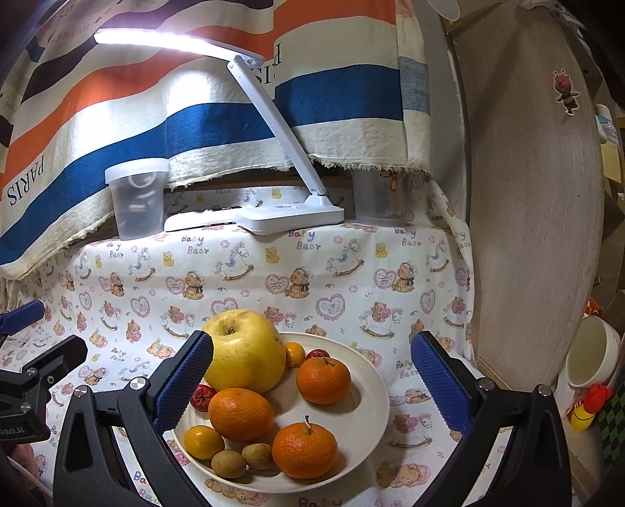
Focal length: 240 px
Tell me if the point at [313, 98] is beyond 0.44 meters from the camera.
no
Tell me if the point at [348, 111] is beyond 0.1 meters from the camera.
yes
Tell me if the point at [484, 300] is beyond 0.14 meters from the camera.
yes
Tell me if the point at [272, 346] is beyond 0.1 meters from the camera.
yes
Tell me if the point at [284, 362] is beyond 0.49 meters from the camera.
no
Tell me if the point at [149, 94] is beyond 0.47 meters from the camera.
no
Find out if the point at [120, 272] is farther than 0.5 meters from the camera
no
What's the straight distance from the point at [484, 300] over to the point at [272, 346]? Round it.
Around 0.26 meters.
